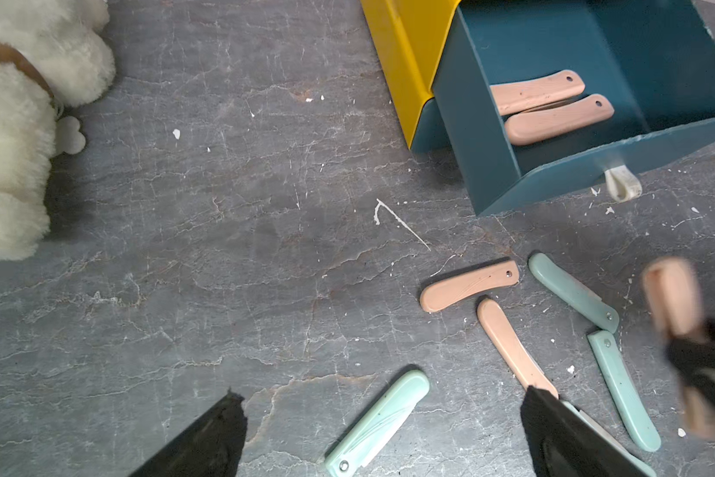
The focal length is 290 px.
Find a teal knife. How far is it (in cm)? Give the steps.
Pixel: (379, 422)
Endpoints: (365, 414), (391, 437)
Size in pixels = √((391 − 365)² + (437 − 414)²) = 35 px
Real size ≈ 2.7 cm
Distance = focal length × real size ÷ size in pixels = 290 × 2.7 ÷ 35 = 22.4 cm
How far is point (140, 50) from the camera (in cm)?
29.5
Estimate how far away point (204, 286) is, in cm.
24.5
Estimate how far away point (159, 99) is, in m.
0.284
